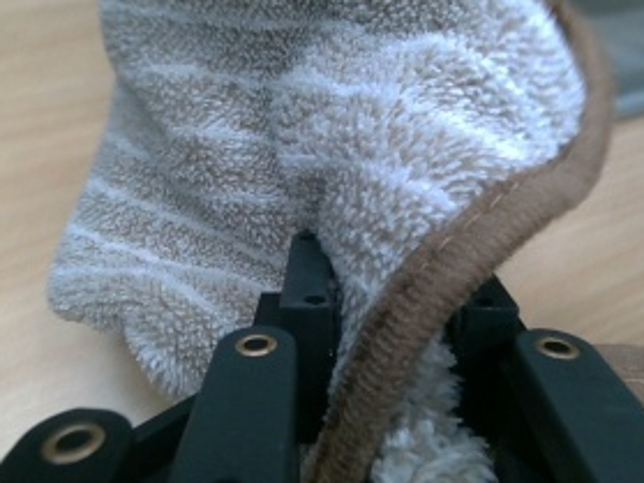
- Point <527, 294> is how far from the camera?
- 16.2 cm
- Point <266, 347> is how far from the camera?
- 7.4 cm
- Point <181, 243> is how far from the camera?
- 12.7 cm
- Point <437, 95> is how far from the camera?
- 8.4 cm
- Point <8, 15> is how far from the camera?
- 28.1 cm
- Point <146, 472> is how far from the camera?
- 6.4 cm
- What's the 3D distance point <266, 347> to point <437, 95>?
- 5.0 cm
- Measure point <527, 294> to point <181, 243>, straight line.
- 11.0 cm
